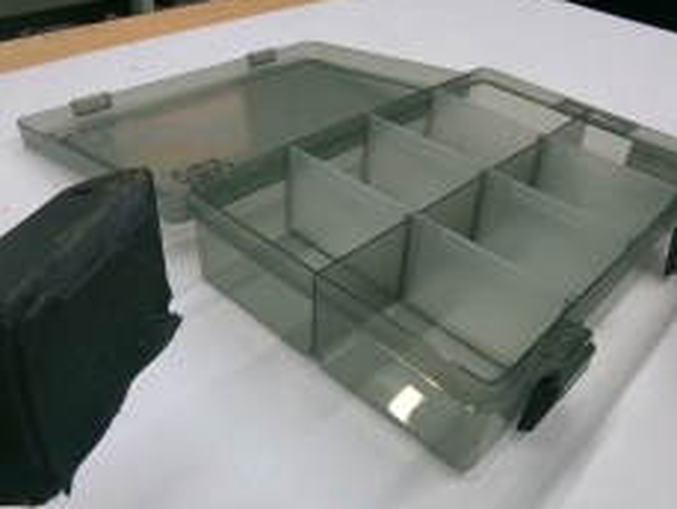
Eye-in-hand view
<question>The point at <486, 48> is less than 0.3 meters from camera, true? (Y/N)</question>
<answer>N</answer>
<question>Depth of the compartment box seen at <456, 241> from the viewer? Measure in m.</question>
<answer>0.216 meters</answer>
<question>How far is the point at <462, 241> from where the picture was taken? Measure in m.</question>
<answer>0.214 meters</answer>
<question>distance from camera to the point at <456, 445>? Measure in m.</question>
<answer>0.188 meters</answer>
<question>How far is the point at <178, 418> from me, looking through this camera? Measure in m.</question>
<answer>0.204 meters</answer>
